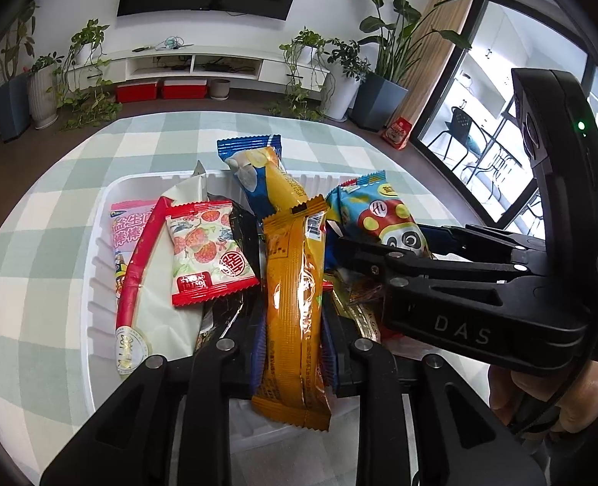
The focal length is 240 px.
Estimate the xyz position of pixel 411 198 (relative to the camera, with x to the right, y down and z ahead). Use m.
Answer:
(0.189, -0.073, 0.359)

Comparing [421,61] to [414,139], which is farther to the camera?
[414,139]

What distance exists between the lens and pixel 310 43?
1.426 metres

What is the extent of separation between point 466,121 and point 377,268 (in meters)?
2.948

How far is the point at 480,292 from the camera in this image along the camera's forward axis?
8.3 centimetres

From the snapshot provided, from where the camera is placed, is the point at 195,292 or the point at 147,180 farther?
the point at 147,180

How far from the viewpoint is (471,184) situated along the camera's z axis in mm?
2310

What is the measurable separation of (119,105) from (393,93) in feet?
8.000

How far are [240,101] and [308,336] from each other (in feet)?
6.917

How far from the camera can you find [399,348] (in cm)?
14.9

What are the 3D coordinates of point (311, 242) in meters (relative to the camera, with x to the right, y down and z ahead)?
(0.006, 0.000, 0.113)

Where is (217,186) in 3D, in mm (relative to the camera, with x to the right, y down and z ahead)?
(-67, -46, 182)

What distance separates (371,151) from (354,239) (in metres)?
0.341

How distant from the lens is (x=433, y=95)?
203.3 cm

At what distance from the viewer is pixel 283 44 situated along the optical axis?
154.8 centimetres

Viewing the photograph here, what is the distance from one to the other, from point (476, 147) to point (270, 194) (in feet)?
10.169

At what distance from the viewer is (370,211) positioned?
0.502ft

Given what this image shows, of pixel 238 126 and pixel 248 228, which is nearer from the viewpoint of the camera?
pixel 248 228

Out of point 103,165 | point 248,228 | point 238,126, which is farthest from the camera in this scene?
point 238,126

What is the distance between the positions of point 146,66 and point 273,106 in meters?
1.233

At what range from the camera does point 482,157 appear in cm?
213.8

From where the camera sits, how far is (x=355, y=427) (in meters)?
0.130

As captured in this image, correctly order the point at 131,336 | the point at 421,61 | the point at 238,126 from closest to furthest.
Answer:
1. the point at 131,336
2. the point at 238,126
3. the point at 421,61
